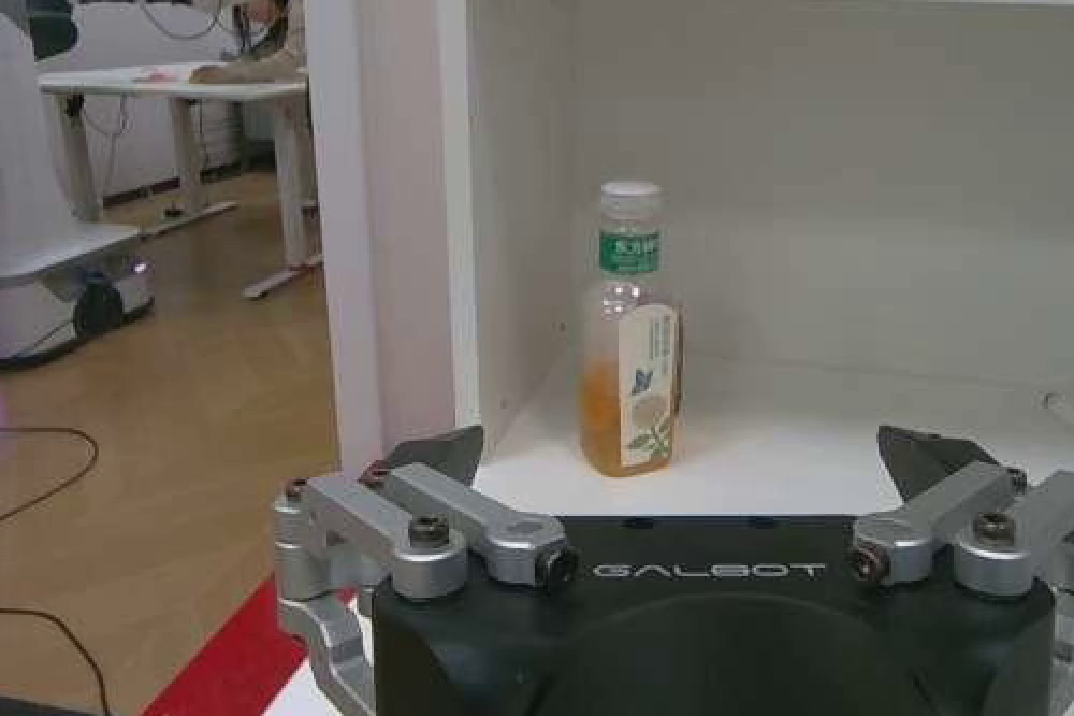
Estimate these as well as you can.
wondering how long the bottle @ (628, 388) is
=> 8.1 inches.
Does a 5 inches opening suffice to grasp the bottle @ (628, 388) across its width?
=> Yes.
